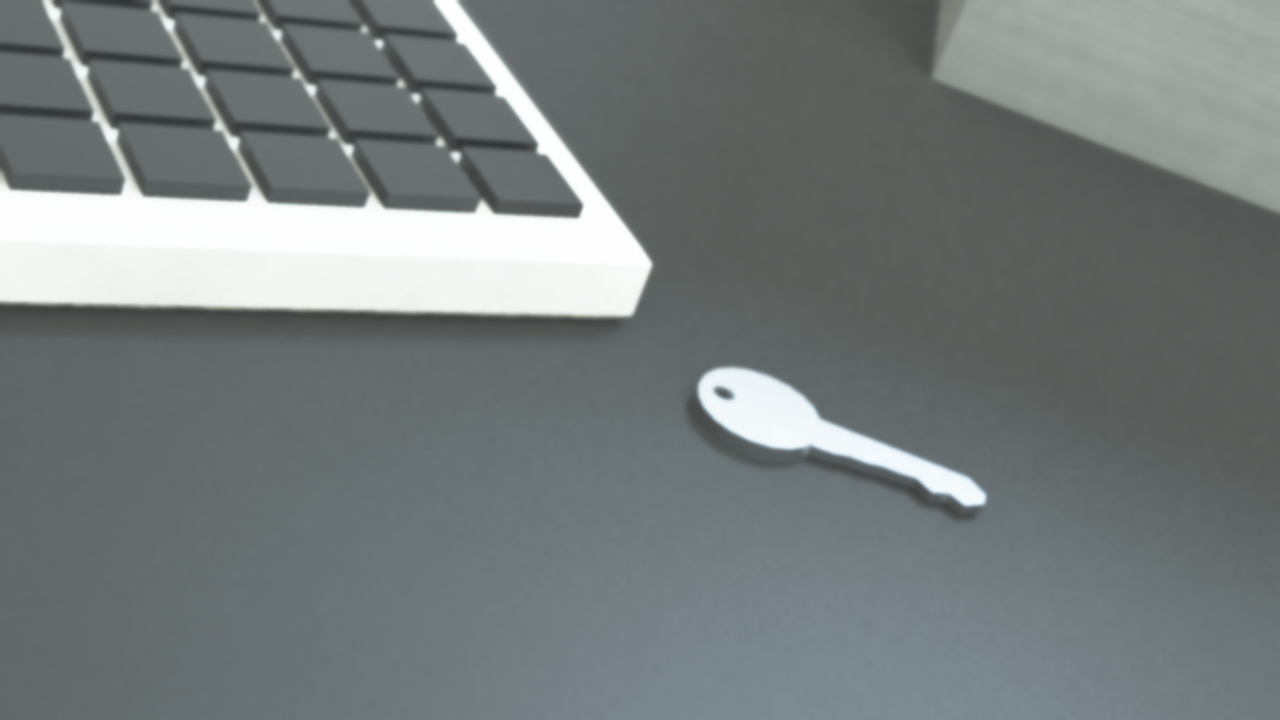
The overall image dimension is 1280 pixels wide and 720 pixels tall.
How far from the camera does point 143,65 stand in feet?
1.059

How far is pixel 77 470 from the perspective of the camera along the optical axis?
10.38 inches

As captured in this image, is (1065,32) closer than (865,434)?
No

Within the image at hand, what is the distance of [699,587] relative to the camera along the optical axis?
28.7cm

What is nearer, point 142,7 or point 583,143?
point 142,7

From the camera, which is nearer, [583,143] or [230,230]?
[230,230]

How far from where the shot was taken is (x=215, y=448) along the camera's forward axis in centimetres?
27.7

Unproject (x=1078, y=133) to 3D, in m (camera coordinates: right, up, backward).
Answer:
(0.103, 0.053, -0.482)

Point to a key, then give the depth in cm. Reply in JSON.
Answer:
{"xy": [799, 433], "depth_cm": 32.3}

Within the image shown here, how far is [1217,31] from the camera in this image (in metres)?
0.465

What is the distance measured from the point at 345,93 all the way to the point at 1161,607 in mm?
155

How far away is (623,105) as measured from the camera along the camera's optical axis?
412 millimetres

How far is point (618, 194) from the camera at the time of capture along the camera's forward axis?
378mm

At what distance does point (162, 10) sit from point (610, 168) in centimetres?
8.8

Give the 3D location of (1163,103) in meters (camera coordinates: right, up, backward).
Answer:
(0.121, 0.059, -0.475)

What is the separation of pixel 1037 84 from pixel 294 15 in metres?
0.195

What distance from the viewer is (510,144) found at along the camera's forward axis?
1.127 feet
